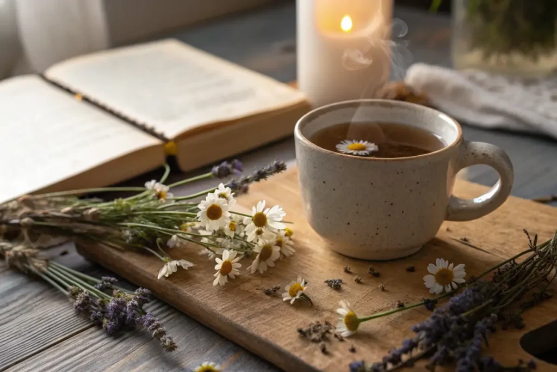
- distance from the spot at (510, 224) to the cluster of white flowers at (235, 236) (millimeters): 169
- distance from camera to the mug rim (millimeters): 591
- depth of the spot at (33, 311) (millimeters): 566
